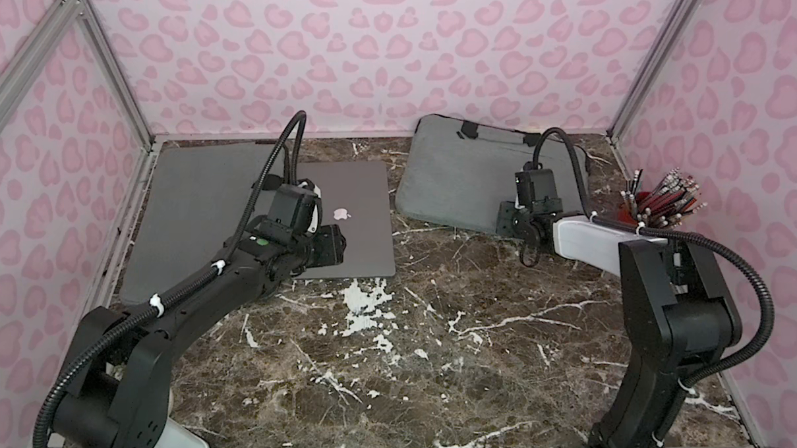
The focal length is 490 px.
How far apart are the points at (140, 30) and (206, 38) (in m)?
0.14
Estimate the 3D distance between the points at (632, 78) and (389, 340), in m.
0.83
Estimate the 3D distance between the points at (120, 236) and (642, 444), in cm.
102.4
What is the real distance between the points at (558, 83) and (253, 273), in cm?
88.7
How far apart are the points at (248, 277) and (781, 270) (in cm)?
85.3
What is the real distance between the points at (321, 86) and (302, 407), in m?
0.69
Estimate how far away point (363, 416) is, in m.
0.82
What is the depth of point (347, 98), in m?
1.19
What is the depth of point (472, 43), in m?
1.09
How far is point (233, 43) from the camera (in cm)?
107.4
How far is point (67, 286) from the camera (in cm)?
96.0
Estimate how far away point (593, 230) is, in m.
0.67
